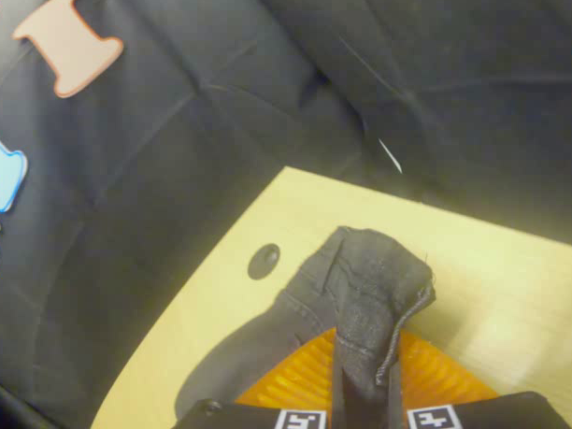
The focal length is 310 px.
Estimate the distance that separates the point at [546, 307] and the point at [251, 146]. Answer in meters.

~0.574 meters

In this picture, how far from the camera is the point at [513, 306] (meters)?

~0.159 meters

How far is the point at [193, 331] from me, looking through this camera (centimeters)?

~40.1 centimeters

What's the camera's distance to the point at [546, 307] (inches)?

~5.5 inches

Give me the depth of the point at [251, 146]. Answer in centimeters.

~61.0 centimeters

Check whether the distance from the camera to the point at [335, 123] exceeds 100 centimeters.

no

